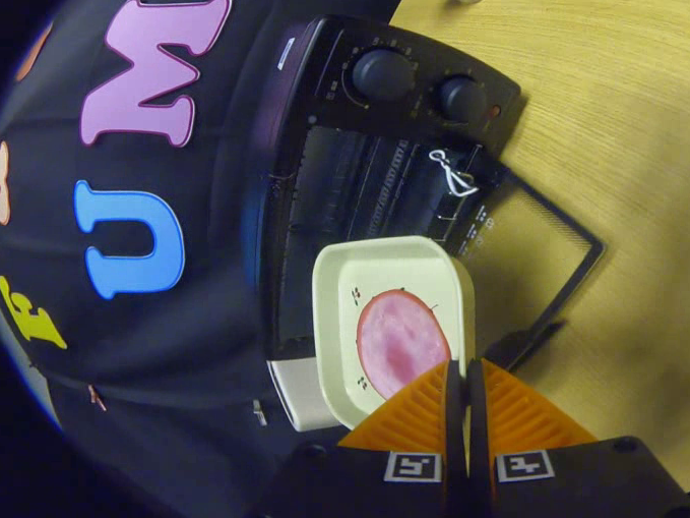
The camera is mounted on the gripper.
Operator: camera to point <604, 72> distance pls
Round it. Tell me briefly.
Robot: Depth: 15 centimeters.
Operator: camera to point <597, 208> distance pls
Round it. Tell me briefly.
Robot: Depth: 19 centimeters.
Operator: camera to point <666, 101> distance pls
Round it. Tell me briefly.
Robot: Depth: 11 centimeters.
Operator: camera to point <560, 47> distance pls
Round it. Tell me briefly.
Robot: Depth: 18 centimeters.
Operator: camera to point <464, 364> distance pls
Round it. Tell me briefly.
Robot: Depth: 13 centimeters.
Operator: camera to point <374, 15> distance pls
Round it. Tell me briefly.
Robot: Depth: 53 centimeters.
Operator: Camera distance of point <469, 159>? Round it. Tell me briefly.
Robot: It's roughly 23 centimeters from the lens.
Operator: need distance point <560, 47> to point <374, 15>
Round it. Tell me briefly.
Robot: Approximately 53 centimeters.
